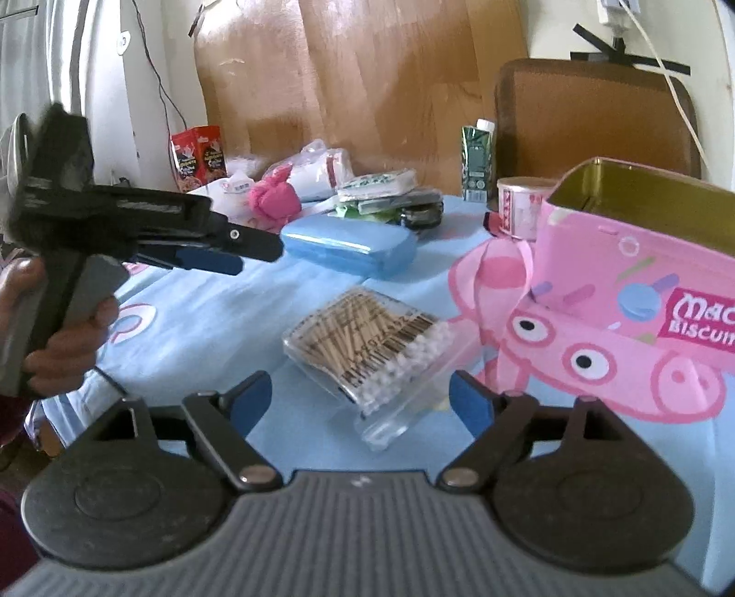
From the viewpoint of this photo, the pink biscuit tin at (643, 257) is 14.2 cm away.
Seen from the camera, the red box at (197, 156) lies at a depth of 60.5 cm.
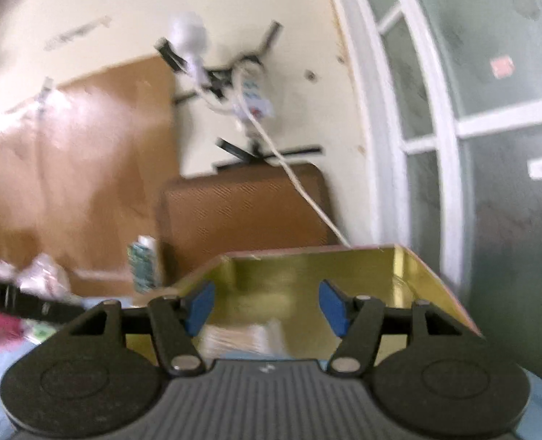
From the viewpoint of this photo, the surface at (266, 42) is 52.6 cm away.
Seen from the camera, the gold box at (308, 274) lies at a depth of 42.9 cm.
